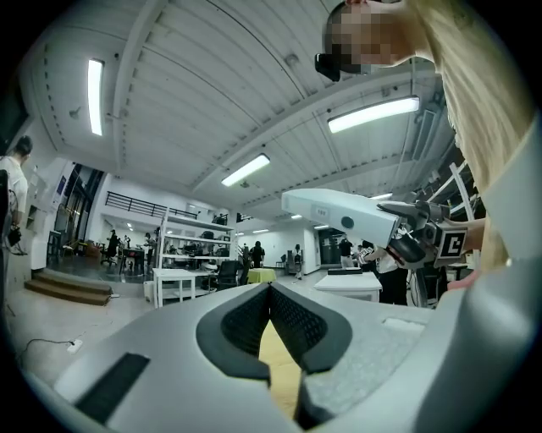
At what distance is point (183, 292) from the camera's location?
2475 millimetres

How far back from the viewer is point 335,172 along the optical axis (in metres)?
3.119

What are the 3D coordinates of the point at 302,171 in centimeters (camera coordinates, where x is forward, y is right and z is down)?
(312.0, 77.6, -119.9)

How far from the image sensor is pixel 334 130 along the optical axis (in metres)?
1.504

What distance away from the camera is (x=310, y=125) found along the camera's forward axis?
186.9cm

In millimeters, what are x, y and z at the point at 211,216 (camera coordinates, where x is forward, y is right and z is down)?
(7038, -3571, -53)

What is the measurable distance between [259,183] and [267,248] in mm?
3783

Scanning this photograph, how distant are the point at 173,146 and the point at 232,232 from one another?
121.67 inches

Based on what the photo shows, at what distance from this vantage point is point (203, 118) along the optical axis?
161.8 cm

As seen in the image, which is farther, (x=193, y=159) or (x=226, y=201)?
(x=226, y=201)

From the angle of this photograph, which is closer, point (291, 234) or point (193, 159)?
point (193, 159)

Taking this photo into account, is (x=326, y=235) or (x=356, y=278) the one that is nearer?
(x=356, y=278)

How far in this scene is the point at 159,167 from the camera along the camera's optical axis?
2.526 m

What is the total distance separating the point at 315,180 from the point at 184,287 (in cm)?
476.4

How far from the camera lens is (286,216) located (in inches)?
229.29

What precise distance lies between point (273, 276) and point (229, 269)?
1.719 m

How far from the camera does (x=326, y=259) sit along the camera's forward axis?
5.970m

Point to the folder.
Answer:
[339,212]
